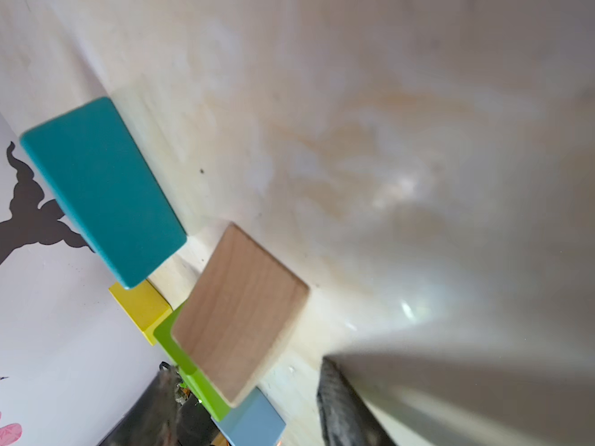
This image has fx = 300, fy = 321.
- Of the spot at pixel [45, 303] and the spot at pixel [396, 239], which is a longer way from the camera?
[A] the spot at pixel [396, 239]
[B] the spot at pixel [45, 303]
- [B]
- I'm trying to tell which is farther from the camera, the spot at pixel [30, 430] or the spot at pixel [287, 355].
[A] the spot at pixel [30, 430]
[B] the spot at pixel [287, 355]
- [A]
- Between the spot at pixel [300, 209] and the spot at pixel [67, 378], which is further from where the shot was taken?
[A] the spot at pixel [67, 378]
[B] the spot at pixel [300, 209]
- [A]
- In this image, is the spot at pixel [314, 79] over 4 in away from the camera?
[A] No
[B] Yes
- [A]
